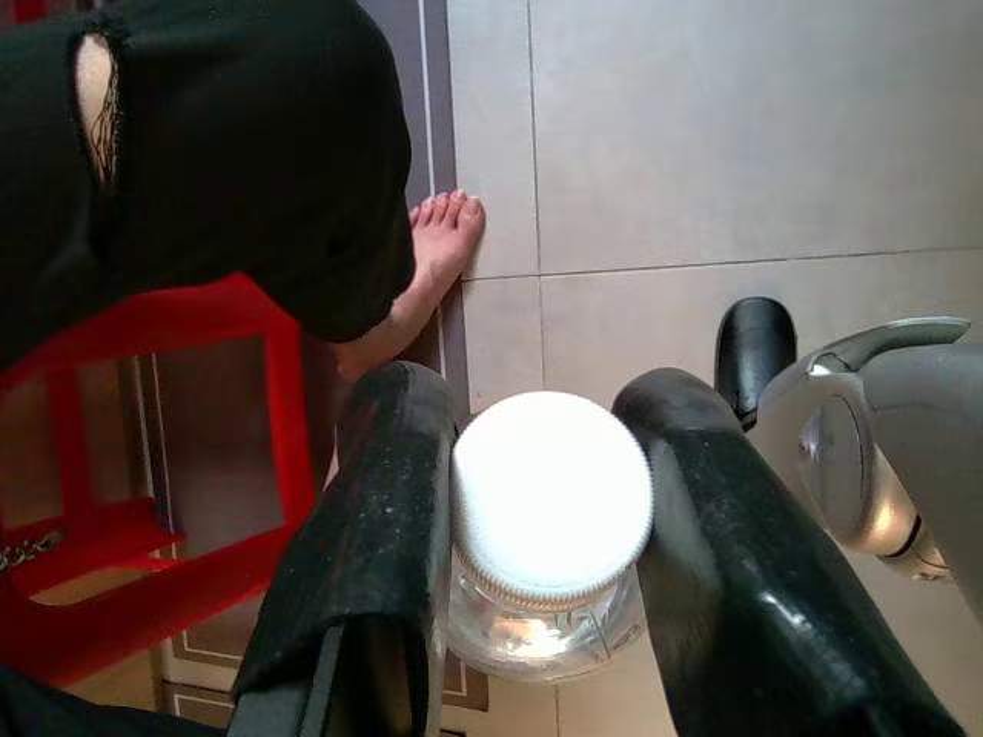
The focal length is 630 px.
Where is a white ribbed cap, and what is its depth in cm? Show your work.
Location: (550, 475)
Edge pixels: (552, 392), (552, 607)
Apparent span = 607 - 392 = 215 px
Actual span: about 2.7 cm
Distance from the camera = focal length * actual span / apparent span = 630 * 2.7 / 215 = 7.9 cm
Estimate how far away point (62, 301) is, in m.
0.257
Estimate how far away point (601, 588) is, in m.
0.074
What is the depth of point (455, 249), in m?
0.671
